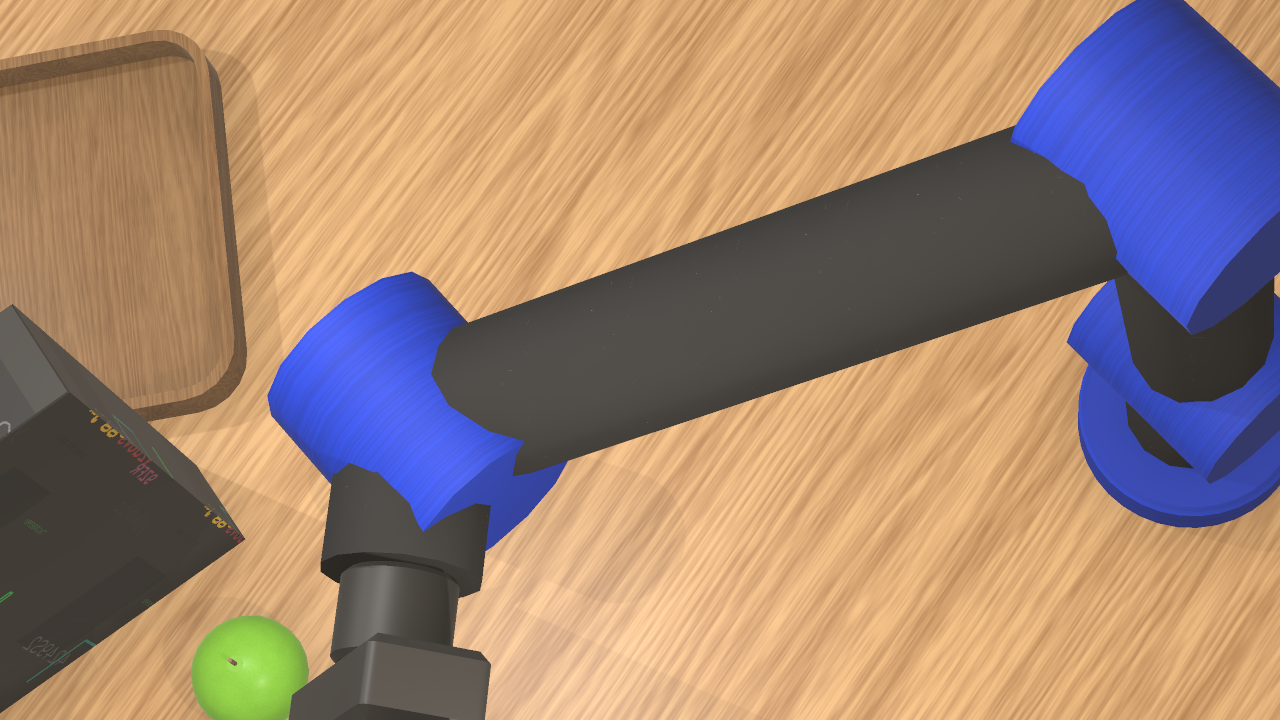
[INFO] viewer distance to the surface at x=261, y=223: 163cm
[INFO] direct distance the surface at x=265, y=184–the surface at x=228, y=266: 7cm
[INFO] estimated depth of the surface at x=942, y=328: 110cm
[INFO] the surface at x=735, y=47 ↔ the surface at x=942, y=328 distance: 56cm
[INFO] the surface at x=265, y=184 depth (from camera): 164cm
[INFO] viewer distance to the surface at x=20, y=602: 145cm
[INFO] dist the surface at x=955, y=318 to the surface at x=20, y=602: 60cm
